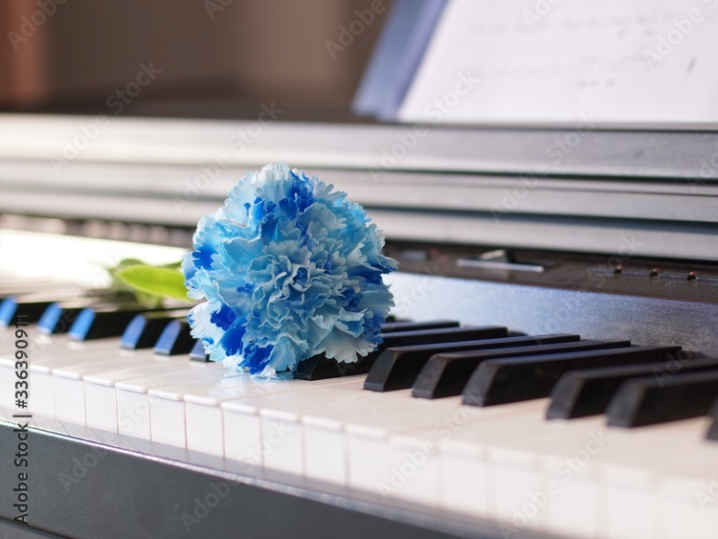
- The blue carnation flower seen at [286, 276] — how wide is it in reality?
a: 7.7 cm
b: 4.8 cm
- a: 7.7 cm
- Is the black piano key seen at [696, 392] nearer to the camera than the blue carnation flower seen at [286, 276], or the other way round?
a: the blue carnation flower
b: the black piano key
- b: the black piano key
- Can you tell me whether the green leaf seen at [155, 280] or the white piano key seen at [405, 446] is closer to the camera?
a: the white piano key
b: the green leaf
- a: the white piano key
